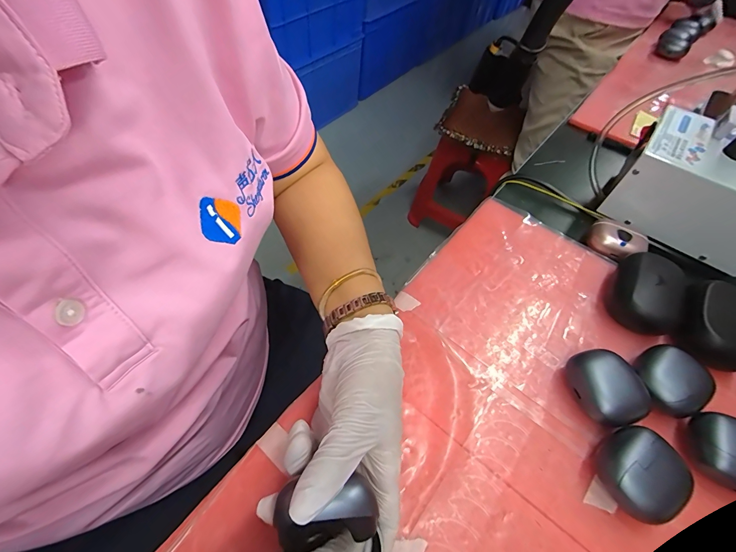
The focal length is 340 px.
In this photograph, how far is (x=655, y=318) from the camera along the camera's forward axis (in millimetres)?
298

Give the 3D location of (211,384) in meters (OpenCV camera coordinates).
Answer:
(-0.131, 0.090, 0.282)

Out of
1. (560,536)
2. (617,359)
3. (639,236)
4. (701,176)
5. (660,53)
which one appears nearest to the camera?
(560,536)

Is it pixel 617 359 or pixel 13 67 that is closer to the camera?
pixel 13 67

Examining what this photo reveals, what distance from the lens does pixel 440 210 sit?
124.3 cm

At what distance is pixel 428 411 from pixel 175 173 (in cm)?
23.9

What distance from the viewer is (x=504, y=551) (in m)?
0.22

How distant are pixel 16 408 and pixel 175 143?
0.456ft

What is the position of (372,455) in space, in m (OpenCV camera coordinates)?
(0.003, 0.112, 0.211)

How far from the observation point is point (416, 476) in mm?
242

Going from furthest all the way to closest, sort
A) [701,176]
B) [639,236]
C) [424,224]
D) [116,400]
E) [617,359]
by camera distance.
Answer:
[424,224] > [639,236] > [701,176] > [617,359] > [116,400]

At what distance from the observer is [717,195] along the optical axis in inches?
12.75

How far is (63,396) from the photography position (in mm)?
158

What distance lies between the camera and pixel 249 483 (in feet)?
0.77

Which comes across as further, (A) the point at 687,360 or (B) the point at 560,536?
(A) the point at 687,360

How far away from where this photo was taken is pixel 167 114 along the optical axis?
0.567ft

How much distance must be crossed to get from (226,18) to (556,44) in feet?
2.86

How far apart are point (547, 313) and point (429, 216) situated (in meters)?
1.00

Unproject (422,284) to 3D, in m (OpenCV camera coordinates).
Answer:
(0.055, 0.009, 0.340)

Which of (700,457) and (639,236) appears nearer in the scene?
(700,457)

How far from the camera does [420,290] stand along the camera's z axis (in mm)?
336

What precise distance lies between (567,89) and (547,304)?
745 millimetres

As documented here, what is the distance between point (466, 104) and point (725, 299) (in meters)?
1.09
